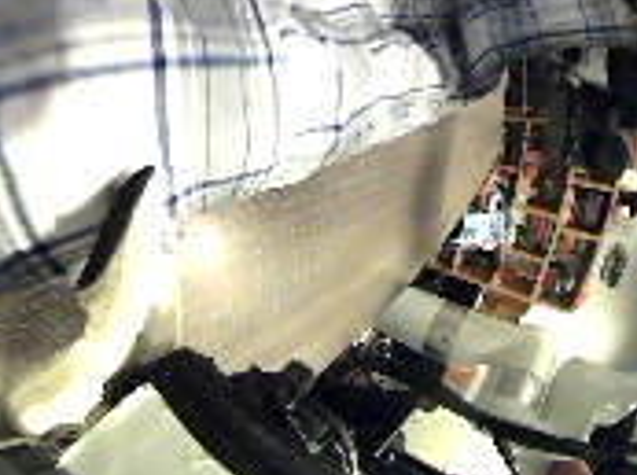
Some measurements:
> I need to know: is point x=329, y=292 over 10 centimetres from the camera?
yes
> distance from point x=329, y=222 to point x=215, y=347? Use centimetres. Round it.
approximately 11 centimetres
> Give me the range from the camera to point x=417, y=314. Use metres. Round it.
approximately 0.44 metres
